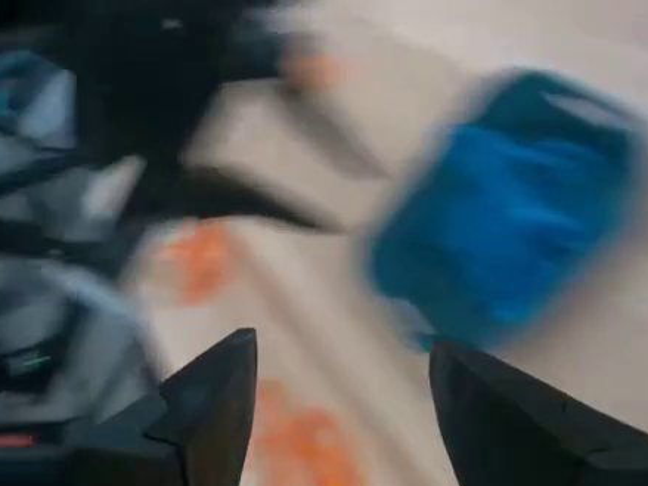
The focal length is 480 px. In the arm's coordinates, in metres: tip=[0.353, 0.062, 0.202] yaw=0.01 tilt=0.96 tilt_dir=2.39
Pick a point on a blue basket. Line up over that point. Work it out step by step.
Blue basket: at (512, 210)
Spot straight below the gripper: (607, 368)
Offset right in the image ≈ -0.023 m
Offset up in the image ≈ 0.083 m
Image right, in the arm's axes = (cos(yaw), sin(yaw)) = (cos(0.01), sin(0.01)) = (1.000, 0.010)
Image up, in the arm's axes = (-sin(yaw), cos(yaw)) = (-0.010, 1.000)
Move = offset right · image right + offset up · image up = -0.023 · (1.000, 0.010) + 0.083 · (-0.010, 1.000) = (-0.024, 0.083) m
Target = tip + move = (0.353, 0.062) + (-0.024, 0.083) = (0.329, 0.145) m
Distance to move = √((-0.024)² + 0.083²) = 0.086 m
Lined up before moving (within 0.02 m)? 0.086 ≥ 0.02, so no
